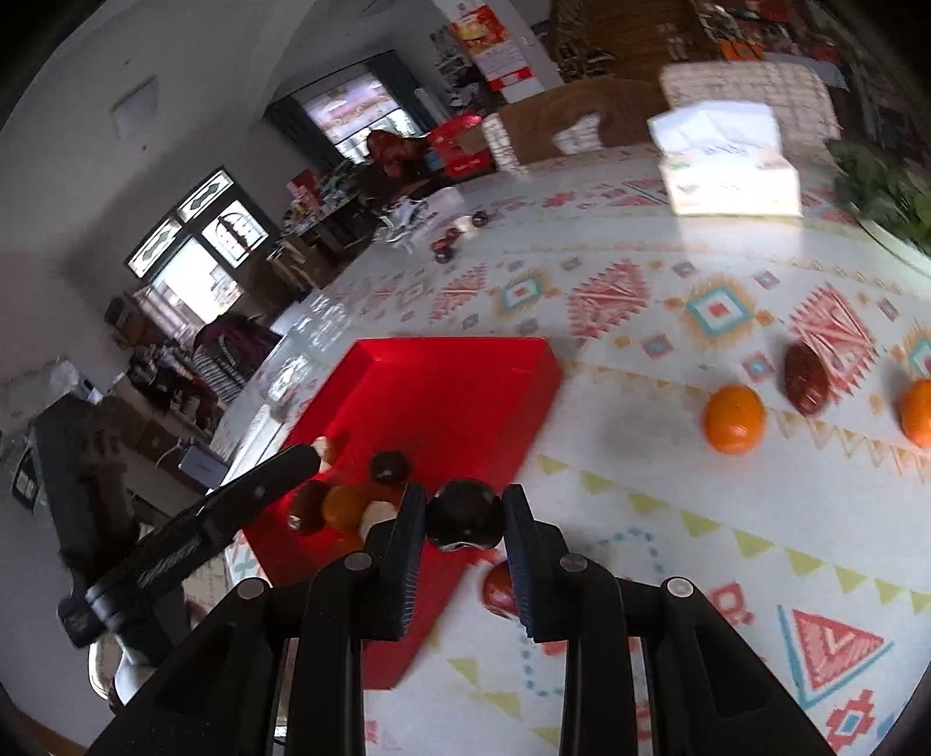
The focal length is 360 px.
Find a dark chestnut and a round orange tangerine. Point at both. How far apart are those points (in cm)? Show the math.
Dark chestnut: pixel (464, 513), depth ≈ 10.5 cm
Round orange tangerine: pixel (735, 413), depth ≈ 12.5 cm
Gap in the image plane ≈ 12.5 cm
Depth gap = 12.5 - 10.5 = 2.0 cm
Straight-line distance = √(gap in the image plane² + depth gap²) = √(12.5² + 2.0²) = 12.7 cm
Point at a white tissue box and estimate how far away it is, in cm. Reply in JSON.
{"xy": [703, 185], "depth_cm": 21.7}
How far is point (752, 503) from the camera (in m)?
0.119
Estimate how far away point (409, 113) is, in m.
4.817
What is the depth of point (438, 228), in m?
0.589
